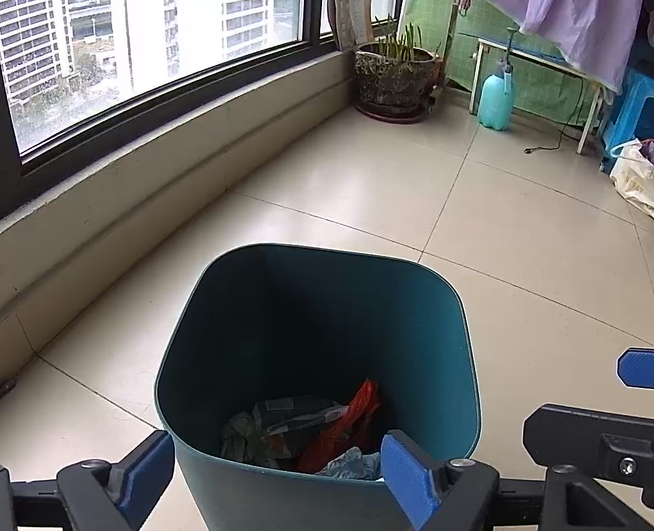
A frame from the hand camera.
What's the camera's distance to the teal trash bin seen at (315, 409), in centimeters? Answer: The z-distance from the camera to the teal trash bin seen at (315, 409) is 53.0 cm.
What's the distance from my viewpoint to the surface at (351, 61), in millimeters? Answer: In camera coordinates, the surface at (351, 61) has a depth of 1628 mm.
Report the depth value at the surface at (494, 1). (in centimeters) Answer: The camera is separated from the surface at (494, 1) by 148.9 cm.
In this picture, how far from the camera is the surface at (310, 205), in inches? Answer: In this image, the depth of the surface at (310, 205) is roughly 42.5 in.
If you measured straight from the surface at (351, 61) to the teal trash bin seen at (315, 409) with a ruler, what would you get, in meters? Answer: The real-world distance between the surface at (351, 61) and the teal trash bin seen at (315, 409) is approximately 1.441 m.
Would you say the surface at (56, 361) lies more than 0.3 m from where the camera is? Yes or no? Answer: yes
